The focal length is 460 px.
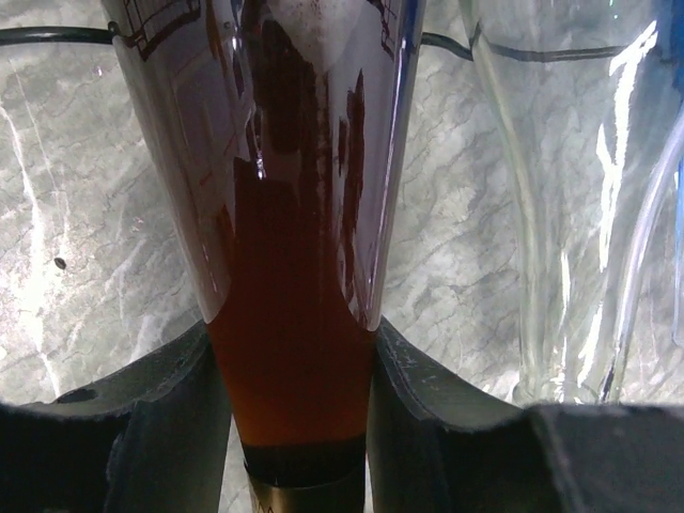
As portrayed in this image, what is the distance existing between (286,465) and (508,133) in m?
0.140

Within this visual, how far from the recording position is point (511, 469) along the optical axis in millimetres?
44

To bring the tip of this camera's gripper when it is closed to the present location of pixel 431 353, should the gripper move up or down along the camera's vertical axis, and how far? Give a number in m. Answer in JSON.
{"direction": "down", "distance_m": 0.020}

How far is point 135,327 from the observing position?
0.464 ft

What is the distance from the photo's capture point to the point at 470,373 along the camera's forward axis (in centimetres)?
19.0

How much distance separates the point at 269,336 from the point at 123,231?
0.222ft

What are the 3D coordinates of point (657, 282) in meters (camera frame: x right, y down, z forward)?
(0.147, 0.012, 0.219)

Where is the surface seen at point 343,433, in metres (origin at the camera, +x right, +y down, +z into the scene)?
(0.000, 0.042, 0.110)

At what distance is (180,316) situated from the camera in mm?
146

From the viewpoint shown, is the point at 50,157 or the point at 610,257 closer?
the point at 50,157

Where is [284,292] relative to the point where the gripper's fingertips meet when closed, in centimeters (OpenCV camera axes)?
(0.1, -1.1, -5.5)

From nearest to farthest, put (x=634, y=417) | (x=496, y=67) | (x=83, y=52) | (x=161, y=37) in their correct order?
(x=634, y=417)
(x=161, y=37)
(x=83, y=52)
(x=496, y=67)

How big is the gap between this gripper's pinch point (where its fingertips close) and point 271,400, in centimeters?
4.7

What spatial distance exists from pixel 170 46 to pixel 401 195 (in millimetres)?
101

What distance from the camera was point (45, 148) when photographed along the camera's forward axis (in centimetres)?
12.5

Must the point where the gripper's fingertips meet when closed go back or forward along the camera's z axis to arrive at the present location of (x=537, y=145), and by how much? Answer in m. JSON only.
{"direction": "forward", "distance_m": 0.034}

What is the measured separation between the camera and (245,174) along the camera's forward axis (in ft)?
0.283

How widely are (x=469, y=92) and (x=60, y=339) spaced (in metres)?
0.159

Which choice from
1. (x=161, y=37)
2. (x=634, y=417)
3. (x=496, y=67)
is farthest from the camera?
(x=496, y=67)

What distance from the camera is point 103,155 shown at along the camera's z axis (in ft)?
0.427

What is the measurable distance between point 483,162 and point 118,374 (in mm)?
143

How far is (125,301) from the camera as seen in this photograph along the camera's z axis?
13.9 centimetres

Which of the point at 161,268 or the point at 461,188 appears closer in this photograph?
the point at 161,268

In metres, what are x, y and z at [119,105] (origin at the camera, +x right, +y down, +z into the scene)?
(-0.064, -0.044, 0.130)

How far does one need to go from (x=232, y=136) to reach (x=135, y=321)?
0.275 ft

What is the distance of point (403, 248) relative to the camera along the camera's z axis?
0.170 m

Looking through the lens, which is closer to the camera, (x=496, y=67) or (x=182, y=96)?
(x=182, y=96)
